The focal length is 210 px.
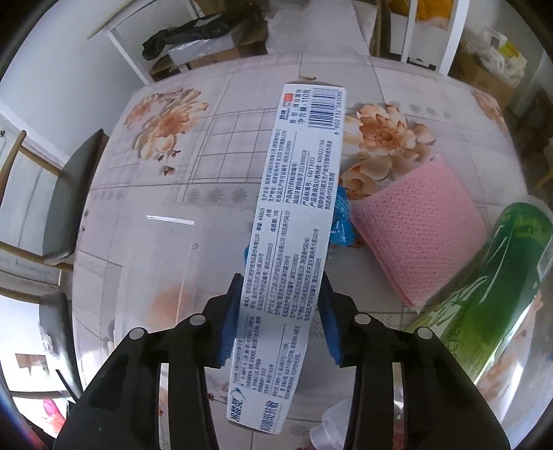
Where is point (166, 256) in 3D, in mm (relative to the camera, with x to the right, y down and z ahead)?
(-105, 26, 171)

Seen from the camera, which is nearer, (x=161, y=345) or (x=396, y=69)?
(x=161, y=345)

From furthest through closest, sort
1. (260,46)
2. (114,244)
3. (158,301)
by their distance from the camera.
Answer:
(260,46) → (114,244) → (158,301)

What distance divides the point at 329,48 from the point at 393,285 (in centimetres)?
105.5

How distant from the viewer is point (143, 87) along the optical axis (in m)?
0.295

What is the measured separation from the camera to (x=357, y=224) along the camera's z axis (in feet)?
0.445

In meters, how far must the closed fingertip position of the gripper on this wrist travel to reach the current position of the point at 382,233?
0.073

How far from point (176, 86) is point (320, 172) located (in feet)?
1.041

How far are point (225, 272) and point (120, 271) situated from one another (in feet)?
0.435

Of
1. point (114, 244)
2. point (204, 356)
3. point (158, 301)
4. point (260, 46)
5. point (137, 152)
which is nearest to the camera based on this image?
point (204, 356)

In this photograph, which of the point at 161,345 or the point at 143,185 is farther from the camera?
the point at 143,185

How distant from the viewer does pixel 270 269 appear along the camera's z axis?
91mm

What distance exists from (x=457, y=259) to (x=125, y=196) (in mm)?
335

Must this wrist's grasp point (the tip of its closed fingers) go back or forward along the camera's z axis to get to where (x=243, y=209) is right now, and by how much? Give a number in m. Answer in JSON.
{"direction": "forward", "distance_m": 0.043}

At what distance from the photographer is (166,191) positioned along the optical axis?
195mm

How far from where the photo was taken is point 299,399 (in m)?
0.115

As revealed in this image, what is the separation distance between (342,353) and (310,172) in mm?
74

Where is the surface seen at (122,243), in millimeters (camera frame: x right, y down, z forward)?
(-176, 17, 187)

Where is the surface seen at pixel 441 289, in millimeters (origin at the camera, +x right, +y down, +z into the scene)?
(110, 43, 113)

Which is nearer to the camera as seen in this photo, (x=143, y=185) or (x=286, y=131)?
(x=286, y=131)

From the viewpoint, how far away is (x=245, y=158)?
188 millimetres

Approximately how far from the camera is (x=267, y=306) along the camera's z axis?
0.295 ft

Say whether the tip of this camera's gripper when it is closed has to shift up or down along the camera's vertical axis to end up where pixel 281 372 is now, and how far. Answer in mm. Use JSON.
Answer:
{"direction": "down", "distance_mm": 33}

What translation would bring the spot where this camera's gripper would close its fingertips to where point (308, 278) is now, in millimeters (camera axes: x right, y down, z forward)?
(10, -15, -41)

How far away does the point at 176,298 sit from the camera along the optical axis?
0.159 metres

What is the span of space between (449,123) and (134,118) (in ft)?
1.465

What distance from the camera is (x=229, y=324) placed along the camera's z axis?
8.1 cm
